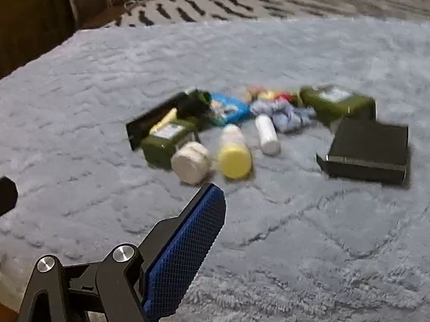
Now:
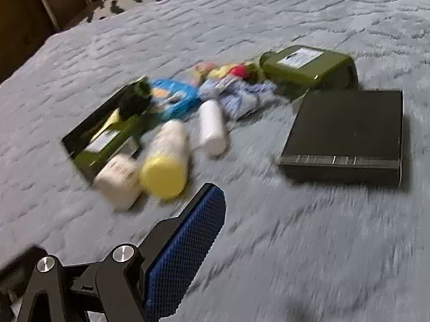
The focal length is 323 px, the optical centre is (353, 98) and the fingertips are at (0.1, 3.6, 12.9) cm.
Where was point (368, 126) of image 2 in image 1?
[388, 143]
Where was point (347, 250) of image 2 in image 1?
[366, 220]
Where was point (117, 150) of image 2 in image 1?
[183, 139]
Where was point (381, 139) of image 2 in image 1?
[397, 153]
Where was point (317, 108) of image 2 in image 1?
[351, 128]
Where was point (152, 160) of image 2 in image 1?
[228, 148]
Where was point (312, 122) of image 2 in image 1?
[349, 137]
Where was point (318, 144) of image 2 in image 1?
[354, 150]
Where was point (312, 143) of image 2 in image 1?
[350, 150]
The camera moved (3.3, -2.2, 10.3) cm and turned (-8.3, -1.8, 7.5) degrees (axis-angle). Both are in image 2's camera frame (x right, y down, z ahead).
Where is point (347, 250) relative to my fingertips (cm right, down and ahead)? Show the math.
Same point in image 1: (366, 220)
Lens distortion: large, but it has little effect on this depth
With the camera's turn undone = (366, 220) rotated by (8.3, 1.8, -7.5) degrees = (388, 166)
Shift in y = 166 - 250 = -84 px
Pixels from centre = 166 - 98 = 68 px
Depth = (focal length * move down - pixels from centre * move ahead) / shift = (323 * (-2.2) - 68 * 10.3) / (-84) = (-710.6 - 700.4) / (-84) = -1411 / (-84) = 16.8 cm
Right of the camera: about -0.4 cm
Down from the camera: about 8.6 cm
Offset = (right, down, depth) - fingertips = (-0.4, 8.6, 16.8) - (0.1, 3.6, 12.9) = (-0.5, 5.0, 3.9) cm
Would closing now pinch that exact spot? no
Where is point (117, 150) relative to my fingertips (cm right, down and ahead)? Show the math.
Same point in image 1: (183, 139)
Lens distortion: too large to triangulate
Estimated depth: about 21.7 cm
Right of the camera: about -20.0 cm
Down from the camera: about 4.4 cm
Offset = (right, down, depth) - fingertips = (-20.0, 4.4, 21.7) - (0.1, 3.6, 12.9) = (-20.1, 0.8, 8.8) cm
Would closing now pinch that exact spot? no
